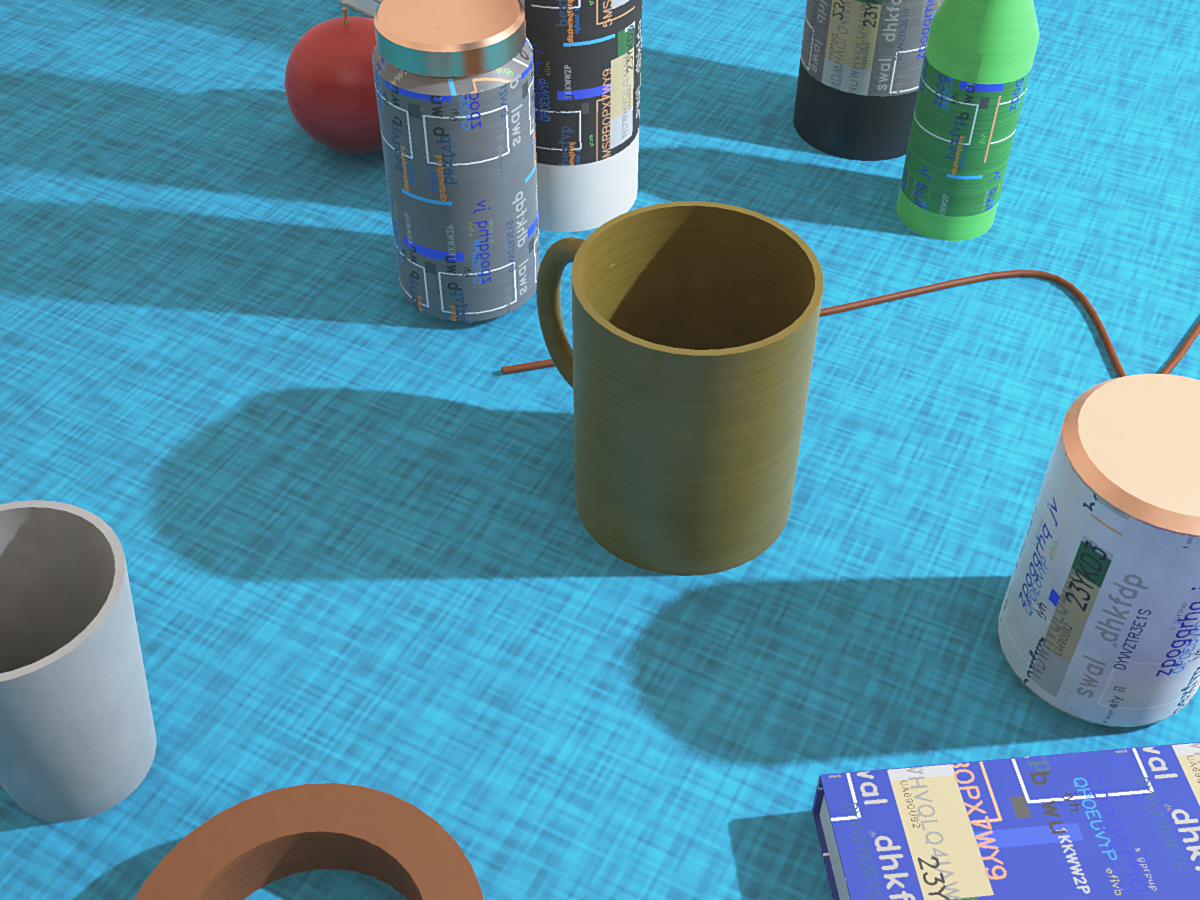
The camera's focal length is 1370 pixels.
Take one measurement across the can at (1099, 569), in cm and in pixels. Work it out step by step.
Real size ≈ 12.3 cm
Endpoints: (1099, 384), (1099, 723)
Size in the image = 723 − 384 = 339 px
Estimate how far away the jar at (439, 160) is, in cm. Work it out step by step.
Real size ≈ 6.6 cm
Endpoints: (385, 163), (535, 157)
Size in the image = √((535 − 385)² + (163 − 157)²) = 150 px
Depth = focal length × real size / size in the image = 1370 × 6.6 / 150 = 60.3 cm
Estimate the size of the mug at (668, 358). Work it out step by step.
Real size ≈ 14.4 cm
Endpoints: (638, 566), (692, 201)
Size in the image = √((692 − 638)² + (566 − 201)²) = 369 px
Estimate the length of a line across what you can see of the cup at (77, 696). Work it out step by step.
Real size ≈ 10.9 cm
Endpoints: (77, 819), (78, 507)
Size in the image = √((78 − 77)² + (819 − 507)²) = 312 px
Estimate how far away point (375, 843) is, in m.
0.43
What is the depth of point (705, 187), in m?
0.74
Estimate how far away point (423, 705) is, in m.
0.50
